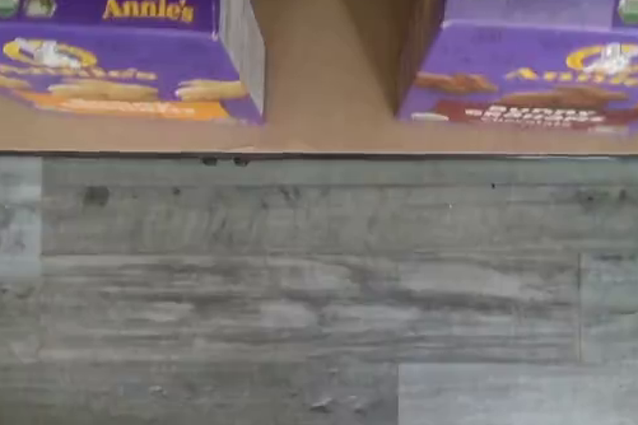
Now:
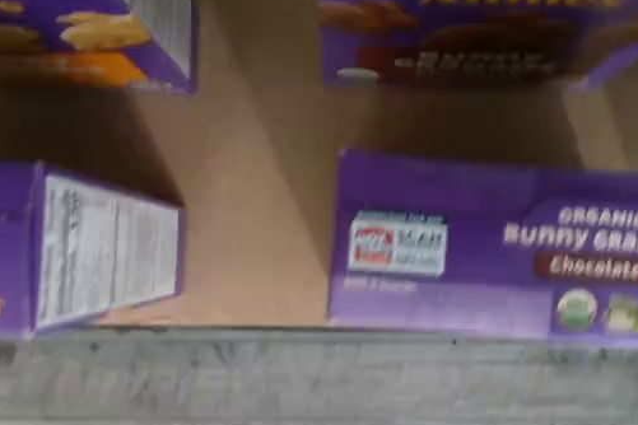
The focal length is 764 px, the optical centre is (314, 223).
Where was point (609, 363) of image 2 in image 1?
[628, 202]
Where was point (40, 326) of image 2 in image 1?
[219, 36]
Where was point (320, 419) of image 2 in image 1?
[375, 252]
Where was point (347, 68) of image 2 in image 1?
out of view
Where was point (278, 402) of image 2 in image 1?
[338, 238]
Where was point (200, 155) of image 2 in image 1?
[280, 3]
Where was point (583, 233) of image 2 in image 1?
out of view
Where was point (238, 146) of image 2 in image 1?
out of view
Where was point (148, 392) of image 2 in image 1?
[224, 230]
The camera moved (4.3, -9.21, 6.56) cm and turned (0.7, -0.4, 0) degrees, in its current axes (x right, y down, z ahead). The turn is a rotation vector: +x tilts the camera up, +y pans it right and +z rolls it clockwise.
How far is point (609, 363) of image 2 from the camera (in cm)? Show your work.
In image 1: (628, 202)
Lens distortion: small
Corrected for the turn = (628, 202) rotated by (-0.7, 0.4, 0) degrees = (634, 211)
Shift in y = 211 - 363 = -152 px
Pixels from centre = 211 - 223 = -12 px
Depth = (focal length * move down - pixels from centre * move ahead) / shift = (764 * (-9.21) - (-12) * 6.56) / (-152) = (-7036.44 - (-78.72)) / (-152) = -6957.72 / (-152) = 45.8 cm
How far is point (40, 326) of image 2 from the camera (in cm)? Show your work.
In image 1: (219, 36)
Lens distortion: small
Corrected for the turn = (219, 36) rotated by (-0.7, 0.4, 0) degrees = (225, 46)
Shift in y = 46 - 326 = -280 px
Pixels from centre = 46 - 223 = -177 px
Depth = (focal length * move down - pixels from centre * move ahead) / shift = (764 * (-9.21) - (-177) * 6.56) / (-280) = (-7036.44 - (-1161.12)) / (-280) = -5875.32 / (-280) = 21.0 cm
